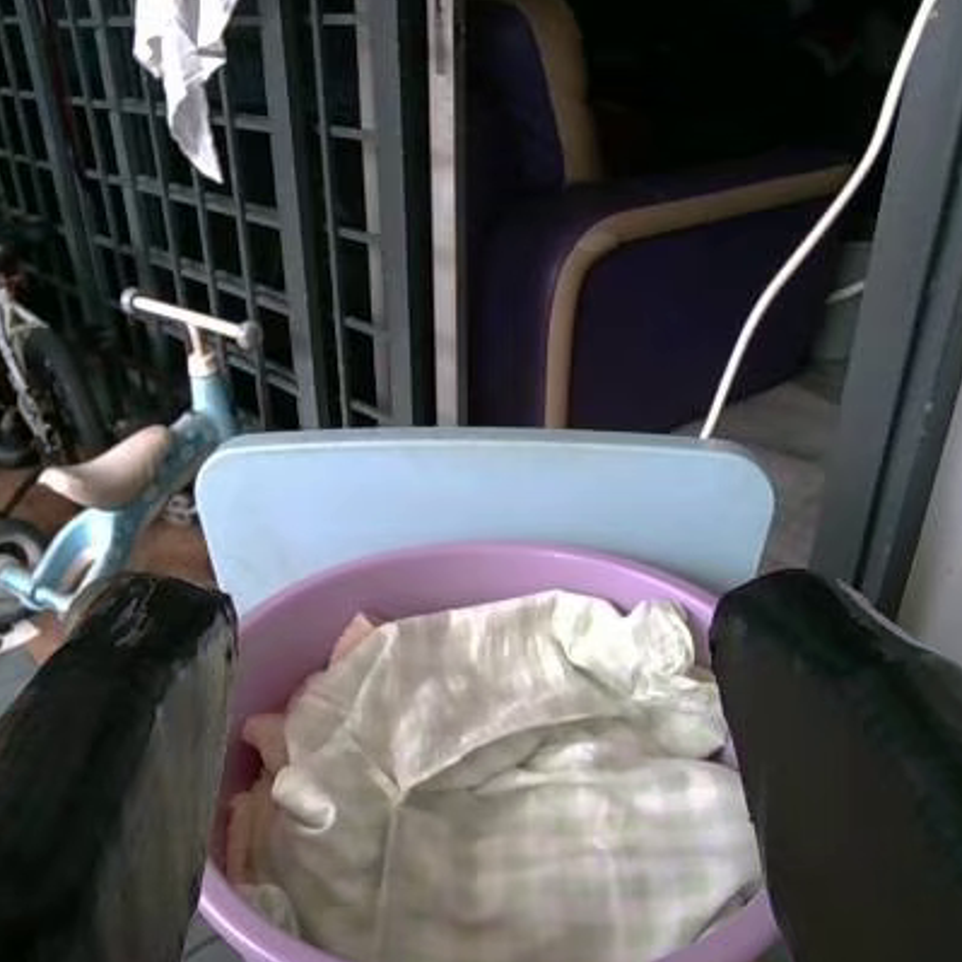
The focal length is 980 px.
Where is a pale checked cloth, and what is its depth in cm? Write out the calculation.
Pixel: (512, 792)
Opposite edges: (226, 845), (716, 759)
Size in the image = sqrt((716 - 226)^2 + (845 - 759)^2) = 497 px
Physical size: about 25.6 cm
Depth = focal length * physical size / size in the image = 980 * 25.6 / 497 = 50.5 cm
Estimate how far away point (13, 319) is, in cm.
182.5
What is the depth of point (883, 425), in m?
0.878
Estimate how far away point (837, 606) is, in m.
0.089
